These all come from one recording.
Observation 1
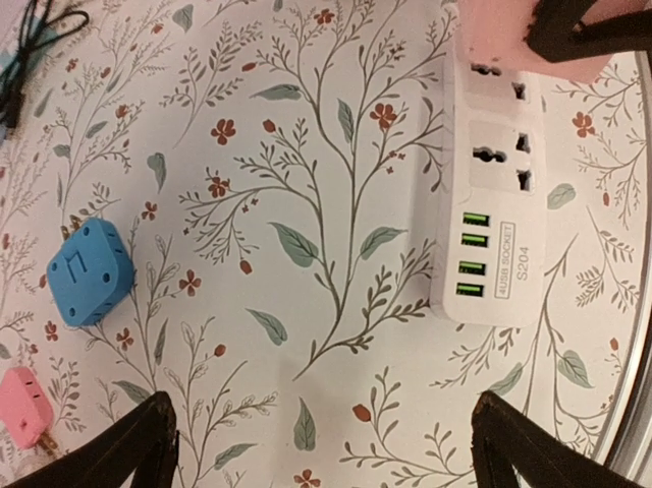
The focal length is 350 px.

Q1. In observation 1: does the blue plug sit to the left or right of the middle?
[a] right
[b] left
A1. b

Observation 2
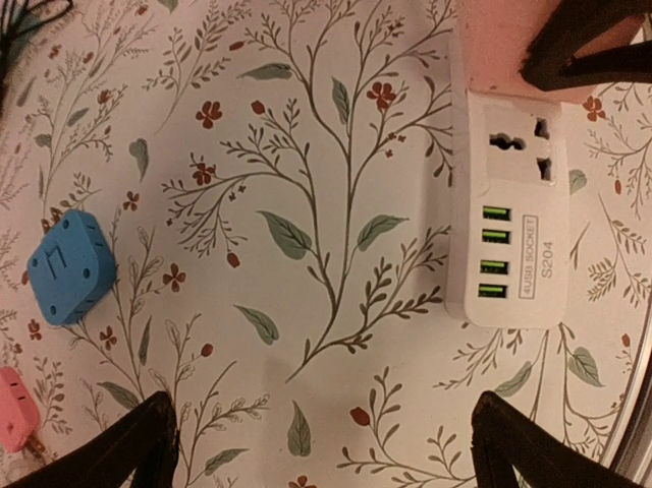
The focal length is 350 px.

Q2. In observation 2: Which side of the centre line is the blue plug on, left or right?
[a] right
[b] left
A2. b

